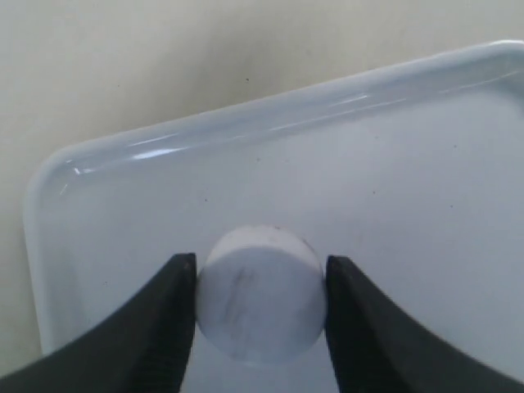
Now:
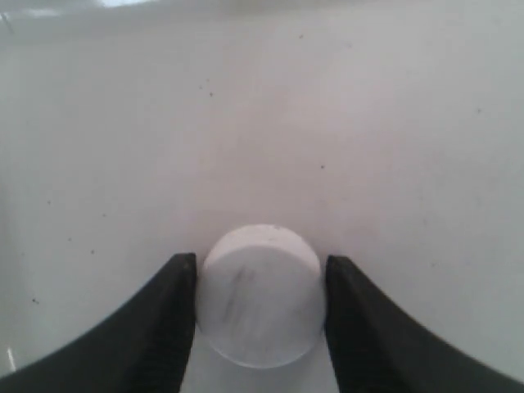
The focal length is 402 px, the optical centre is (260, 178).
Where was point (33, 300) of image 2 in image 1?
hidden
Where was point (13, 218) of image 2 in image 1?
[86, 296]
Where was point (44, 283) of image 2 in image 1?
hidden
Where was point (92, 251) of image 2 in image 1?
hidden
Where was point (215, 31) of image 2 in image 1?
[209, 162]
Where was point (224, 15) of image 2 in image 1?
[214, 153]
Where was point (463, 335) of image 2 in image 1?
hidden
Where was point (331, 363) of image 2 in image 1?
on the gripper
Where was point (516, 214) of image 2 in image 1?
[417, 259]
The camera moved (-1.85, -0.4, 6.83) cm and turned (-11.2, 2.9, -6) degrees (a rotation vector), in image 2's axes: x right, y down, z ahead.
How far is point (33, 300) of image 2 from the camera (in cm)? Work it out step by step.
Same point in image 1: hidden, so can't triangulate
Depth ~ 13.4 cm
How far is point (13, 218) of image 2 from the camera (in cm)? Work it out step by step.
Same point in image 1: (86, 296)
Lens distortion: small
Corrected for the turn = (86, 296) rotated by (11.2, -2.9, 6) degrees = (60, 197)
Shift in x = 60 - 13 = 47 px
Pixels from centre = 60 - 260 = -200 px
Depth = (focal length * move right - pixels from centre * move ahead) / shift = (402 * (-1.85) - (-200) * 6.83) / 47 = (-743.7 - (-1366)) / 47 = 622.3 / 47 = 13.2 cm
